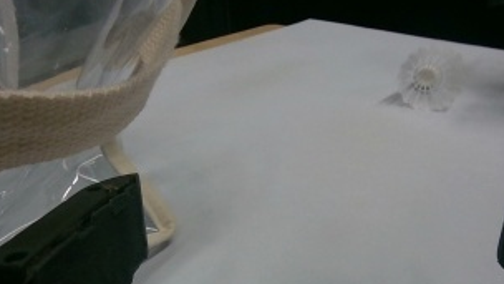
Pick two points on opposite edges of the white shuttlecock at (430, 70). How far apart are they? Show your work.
Physical size ≈ 6.0 cm
Edges: (427, 108), (433, 48)
Size in the image = sqrt((433 - 427)^2 + (108 - 48)^2) = 60 px
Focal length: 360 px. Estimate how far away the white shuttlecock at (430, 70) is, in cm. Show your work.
Depth = focal length * physical size / size in the image = 360 * 6.0 / 60 = 36.0 cm
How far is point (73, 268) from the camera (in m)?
0.06
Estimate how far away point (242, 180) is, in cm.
25.9
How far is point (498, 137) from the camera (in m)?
0.32
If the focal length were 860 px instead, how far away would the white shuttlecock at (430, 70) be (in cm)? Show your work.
Depth = focal length * physical size / size in the image = 860 * 6.0 / 60 = 86.0 cm
